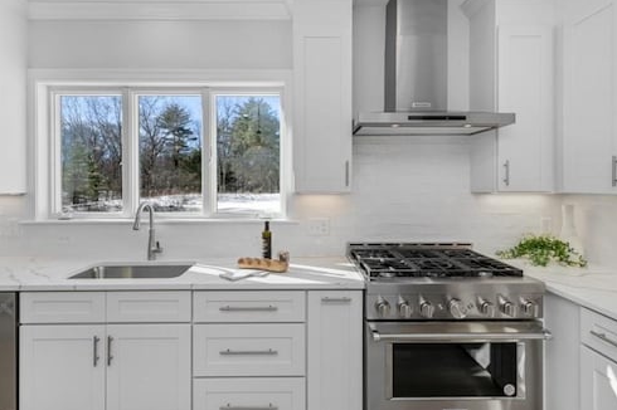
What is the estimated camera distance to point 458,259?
255 centimetres

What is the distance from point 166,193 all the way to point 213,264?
2.44ft

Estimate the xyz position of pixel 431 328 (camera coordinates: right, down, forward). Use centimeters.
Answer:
(62, 63, 214)

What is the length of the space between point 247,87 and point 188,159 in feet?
2.26

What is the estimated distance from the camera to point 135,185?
300cm

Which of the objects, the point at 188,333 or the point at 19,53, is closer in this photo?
the point at 188,333

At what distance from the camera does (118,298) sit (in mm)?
2192

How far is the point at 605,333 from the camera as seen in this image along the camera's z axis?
5.96ft

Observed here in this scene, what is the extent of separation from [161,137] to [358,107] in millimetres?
1460

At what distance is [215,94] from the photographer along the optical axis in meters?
2.97

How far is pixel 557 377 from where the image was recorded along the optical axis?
2.17 metres

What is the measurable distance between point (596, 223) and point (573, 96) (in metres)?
0.83

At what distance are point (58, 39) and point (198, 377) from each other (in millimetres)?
2445

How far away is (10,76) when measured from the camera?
8.60ft

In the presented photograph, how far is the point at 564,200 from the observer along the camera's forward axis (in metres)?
2.89

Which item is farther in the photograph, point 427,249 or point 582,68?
point 427,249

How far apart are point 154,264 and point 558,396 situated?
8.06 ft

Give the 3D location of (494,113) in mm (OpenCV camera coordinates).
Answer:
(1095, -542, 2418)

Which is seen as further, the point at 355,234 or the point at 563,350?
the point at 355,234

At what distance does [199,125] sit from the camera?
300cm

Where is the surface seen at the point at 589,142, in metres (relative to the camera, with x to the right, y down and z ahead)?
(1.55, -0.35, 2.27)
